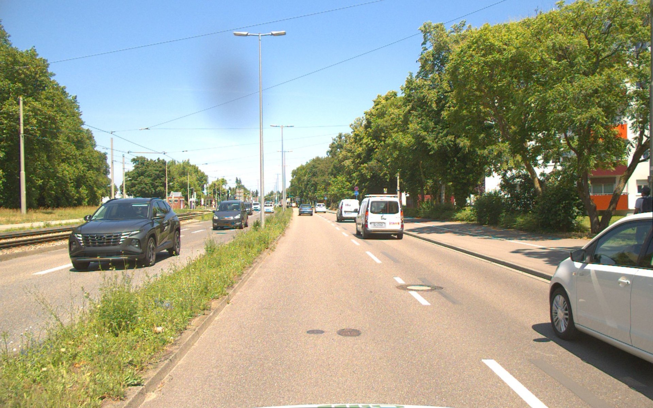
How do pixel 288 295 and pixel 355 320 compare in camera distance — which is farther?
pixel 288 295

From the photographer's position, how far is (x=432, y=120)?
38016mm

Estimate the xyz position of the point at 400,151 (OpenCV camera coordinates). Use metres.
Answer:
(6.06, -4.12, 48.69)

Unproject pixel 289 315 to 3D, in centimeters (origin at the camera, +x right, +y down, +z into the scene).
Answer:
(-57, 148, 746)

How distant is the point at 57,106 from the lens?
52513 millimetres

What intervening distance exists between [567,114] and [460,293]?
1221 cm

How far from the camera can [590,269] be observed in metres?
5.87

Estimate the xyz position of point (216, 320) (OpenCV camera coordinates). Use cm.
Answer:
(-152, 151, 724)

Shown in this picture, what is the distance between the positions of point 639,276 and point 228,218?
30.0 meters

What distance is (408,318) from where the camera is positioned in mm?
7231

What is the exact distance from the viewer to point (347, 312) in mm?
7729

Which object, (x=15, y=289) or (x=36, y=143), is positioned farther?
(x=36, y=143)

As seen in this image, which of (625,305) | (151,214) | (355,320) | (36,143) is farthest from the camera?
(36,143)

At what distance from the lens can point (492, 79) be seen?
24391 mm

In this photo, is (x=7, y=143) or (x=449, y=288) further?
(x=7, y=143)

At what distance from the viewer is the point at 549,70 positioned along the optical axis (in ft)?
63.5

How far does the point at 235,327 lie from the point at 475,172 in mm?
33878

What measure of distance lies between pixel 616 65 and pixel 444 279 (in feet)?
44.0

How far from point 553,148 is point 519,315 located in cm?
2051

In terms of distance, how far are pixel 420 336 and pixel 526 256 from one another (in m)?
9.14

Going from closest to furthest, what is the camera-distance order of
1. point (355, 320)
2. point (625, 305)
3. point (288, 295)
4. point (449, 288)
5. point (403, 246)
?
point (625, 305), point (355, 320), point (288, 295), point (449, 288), point (403, 246)

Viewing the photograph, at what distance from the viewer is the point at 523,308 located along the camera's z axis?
26.2 feet

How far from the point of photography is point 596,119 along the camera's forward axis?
1909 centimetres
